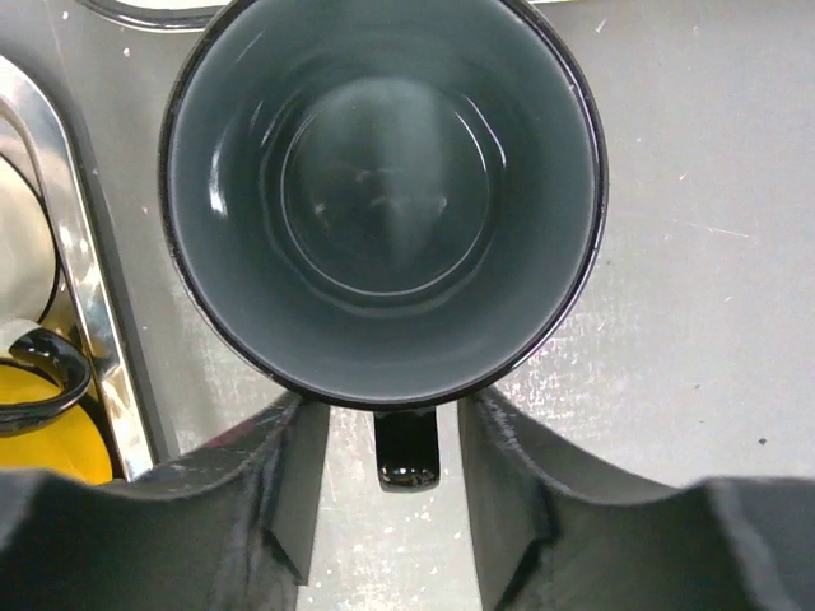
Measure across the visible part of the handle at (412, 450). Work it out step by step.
Actual span ~ 1.5 cm
Edge pixels: (376, 453), (438, 448)
Span in the image = sqrt((438 - 376)**2 + (453 - 448)**2) = 62 px
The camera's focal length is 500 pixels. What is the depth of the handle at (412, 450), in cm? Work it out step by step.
Depth = focal length * actual span / span in the image = 500 * 1.5 / 62 = 12.1 cm
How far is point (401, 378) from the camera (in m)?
0.106
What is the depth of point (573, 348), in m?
0.202
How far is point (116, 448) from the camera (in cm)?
19.2
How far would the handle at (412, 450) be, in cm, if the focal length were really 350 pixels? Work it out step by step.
Depth = focal length * actual span / span in the image = 350 * 1.5 / 62 = 8.5 cm
